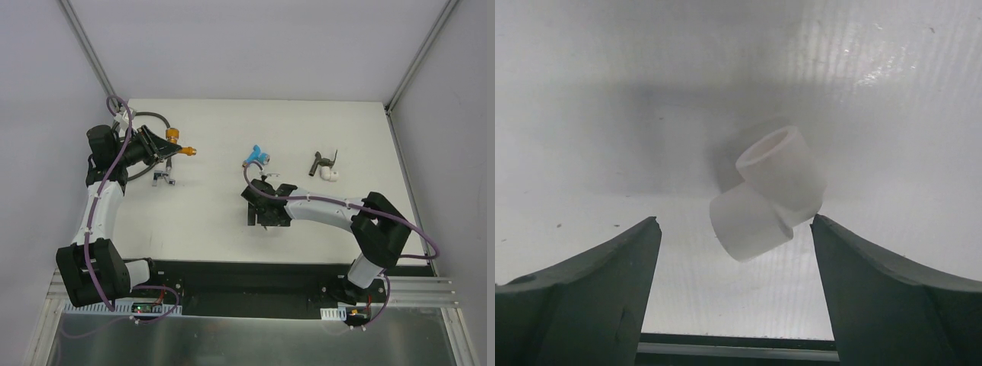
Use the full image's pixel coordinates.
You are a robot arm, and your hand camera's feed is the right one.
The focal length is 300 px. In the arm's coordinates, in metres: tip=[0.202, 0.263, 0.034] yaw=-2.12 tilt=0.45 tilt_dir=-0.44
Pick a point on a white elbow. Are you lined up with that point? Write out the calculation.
White elbow: at (769, 194)
Going straight down, the gripper lands at: (736, 221)
Error right in the image ≈ 0.016 m
Error up in the image ≈ 0.017 m
Image right, in the arm's axes = (cos(yaw), sin(yaw)) = (cos(-2.12), sin(-2.12)) = (-0.522, -0.853)
Image up, in the arm's axes = (-sin(yaw), cos(yaw)) = (0.853, -0.522)
Move = error right · image right + error up · image up = 0.016 · (-0.522, -0.853) + 0.017 · (0.853, -0.522) = (0.006, -0.023) m
Target = tip + move = (0.202, 0.263) + (0.006, -0.023) = (0.208, 0.240) m
Distance to move = √(0.006² + (-0.023)²) = 0.024 m
Lined up (within 0.02 m)? 0.024 ≥ 0.02, so no
